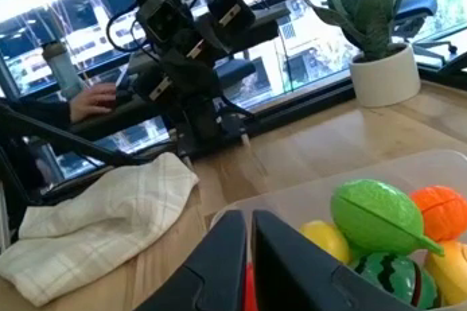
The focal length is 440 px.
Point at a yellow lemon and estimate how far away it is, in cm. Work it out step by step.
Position in the image: (329, 233)
Edge pixels: (306, 223), (349, 251)
Apparent size = sqrt((349 - 306)^2 + (251 - 223)^2) = 51 px
True size ≈ 3.4 cm
Depth = focal length * true size / apparent size = 440 * 3.4 / 51 = 29.3 cm
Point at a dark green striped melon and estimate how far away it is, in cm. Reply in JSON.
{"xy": [392, 271], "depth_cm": 26.8}
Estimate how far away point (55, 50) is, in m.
1.62
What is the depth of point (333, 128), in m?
0.70
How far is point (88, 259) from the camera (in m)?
0.52
